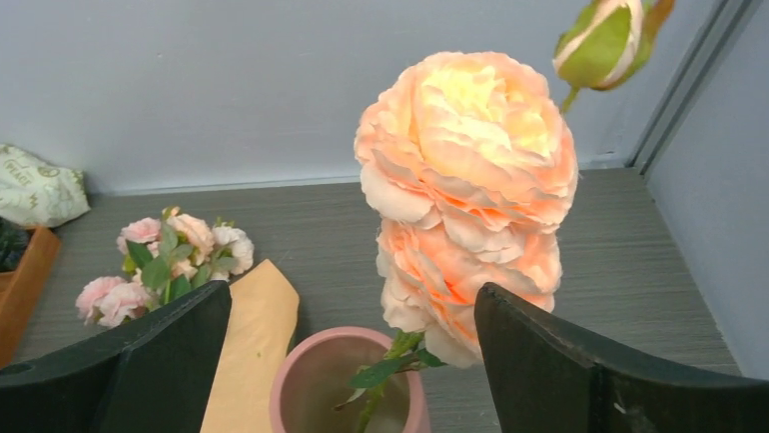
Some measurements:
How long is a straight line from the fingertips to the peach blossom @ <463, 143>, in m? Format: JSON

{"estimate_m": 0.062}

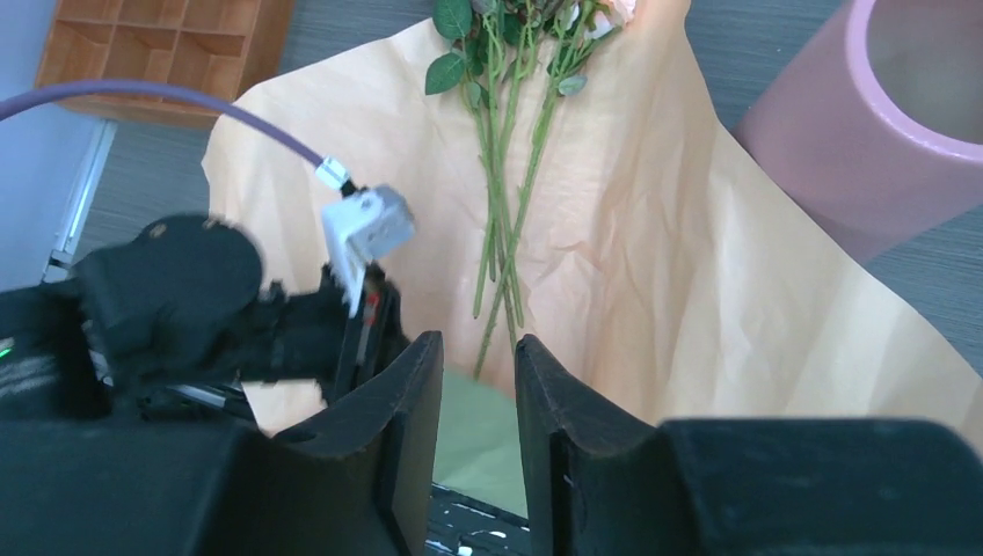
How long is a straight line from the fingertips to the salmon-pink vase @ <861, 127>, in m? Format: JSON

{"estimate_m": 0.155}

